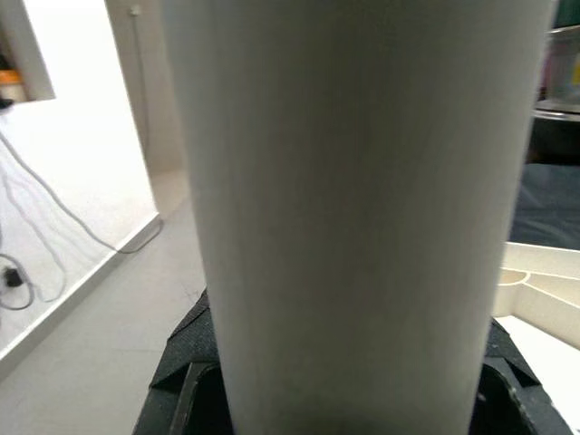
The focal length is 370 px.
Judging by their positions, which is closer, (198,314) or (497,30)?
(497,30)

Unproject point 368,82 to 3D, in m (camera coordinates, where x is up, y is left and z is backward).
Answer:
(0.016, -0.010, -0.046)

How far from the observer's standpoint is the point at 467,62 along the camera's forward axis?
46mm

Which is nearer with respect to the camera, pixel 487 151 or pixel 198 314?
pixel 487 151

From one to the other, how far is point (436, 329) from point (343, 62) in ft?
0.139

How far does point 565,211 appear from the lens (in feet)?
1.398

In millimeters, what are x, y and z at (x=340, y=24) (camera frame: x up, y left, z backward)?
(22, -6, -44)

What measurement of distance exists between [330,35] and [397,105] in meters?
0.012

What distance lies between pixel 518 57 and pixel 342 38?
2.5 centimetres

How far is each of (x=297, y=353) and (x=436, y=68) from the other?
46mm

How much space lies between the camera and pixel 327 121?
4.8 cm

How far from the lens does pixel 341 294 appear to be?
5.4 cm

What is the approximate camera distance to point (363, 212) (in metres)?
0.051

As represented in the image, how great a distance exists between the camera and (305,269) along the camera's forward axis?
0.054 metres

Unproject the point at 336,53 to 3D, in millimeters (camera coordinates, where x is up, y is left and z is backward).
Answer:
(19, -6, -45)

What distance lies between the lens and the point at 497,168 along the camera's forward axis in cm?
5.3

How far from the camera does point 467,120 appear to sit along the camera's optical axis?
0.048 metres

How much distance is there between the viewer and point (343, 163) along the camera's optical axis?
49mm
